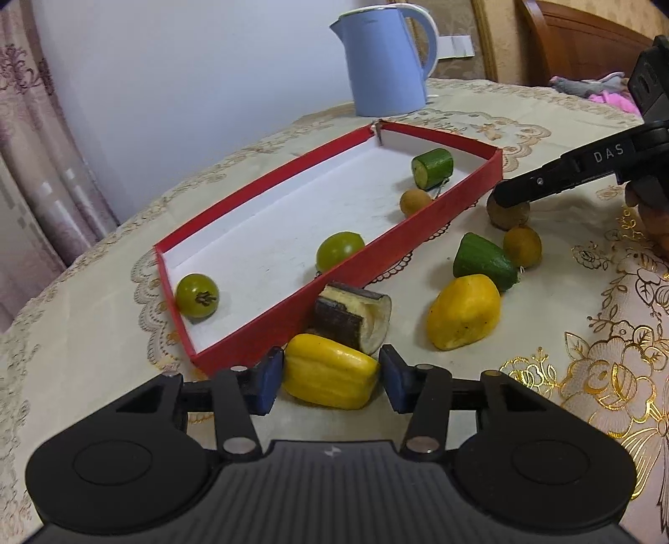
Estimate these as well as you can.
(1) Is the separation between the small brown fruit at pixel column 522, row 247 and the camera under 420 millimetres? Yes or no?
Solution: Yes
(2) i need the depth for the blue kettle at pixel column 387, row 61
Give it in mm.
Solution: Maybe 476 millimetres.
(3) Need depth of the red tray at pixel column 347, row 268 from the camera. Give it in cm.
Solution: About 19.2 centimetres from the camera.
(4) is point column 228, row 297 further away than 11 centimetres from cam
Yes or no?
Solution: Yes
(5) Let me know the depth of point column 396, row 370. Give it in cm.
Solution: It's roughly 11.1 centimetres from the lens.
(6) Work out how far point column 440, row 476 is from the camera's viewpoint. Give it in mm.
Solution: Around 49 millimetres.
